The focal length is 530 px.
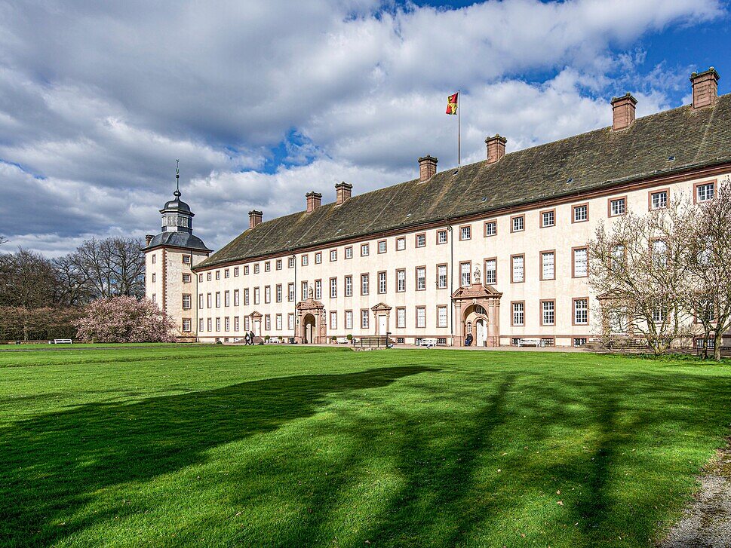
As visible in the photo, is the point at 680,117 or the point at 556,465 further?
the point at 680,117

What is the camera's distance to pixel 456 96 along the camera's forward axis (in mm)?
45119

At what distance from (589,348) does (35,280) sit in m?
64.2

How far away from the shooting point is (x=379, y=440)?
713 centimetres

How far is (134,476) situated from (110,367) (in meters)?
16.1

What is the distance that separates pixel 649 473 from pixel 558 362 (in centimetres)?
1567

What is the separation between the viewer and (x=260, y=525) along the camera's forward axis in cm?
442

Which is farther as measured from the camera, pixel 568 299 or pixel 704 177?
pixel 568 299

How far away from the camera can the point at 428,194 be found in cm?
4481

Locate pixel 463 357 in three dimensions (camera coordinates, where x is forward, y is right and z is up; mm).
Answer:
(24246, 4499, -3839)

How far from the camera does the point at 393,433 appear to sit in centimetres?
751

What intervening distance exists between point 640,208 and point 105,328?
5209 cm

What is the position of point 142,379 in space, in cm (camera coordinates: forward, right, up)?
(1515, -637, -302)

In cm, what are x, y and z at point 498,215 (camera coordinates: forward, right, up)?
(3693, 928, 406)

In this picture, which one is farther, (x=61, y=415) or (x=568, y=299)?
(x=568, y=299)

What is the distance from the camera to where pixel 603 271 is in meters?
26.4

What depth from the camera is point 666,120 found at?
32.8 meters

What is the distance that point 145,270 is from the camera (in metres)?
74.1

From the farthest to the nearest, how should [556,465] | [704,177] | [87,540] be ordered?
[704,177] > [556,465] > [87,540]

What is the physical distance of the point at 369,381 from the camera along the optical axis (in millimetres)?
13937

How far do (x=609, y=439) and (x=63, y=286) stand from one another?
78377mm

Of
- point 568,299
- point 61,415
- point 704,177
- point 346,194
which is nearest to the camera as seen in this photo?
point 61,415

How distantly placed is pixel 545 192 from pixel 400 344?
53.1 ft
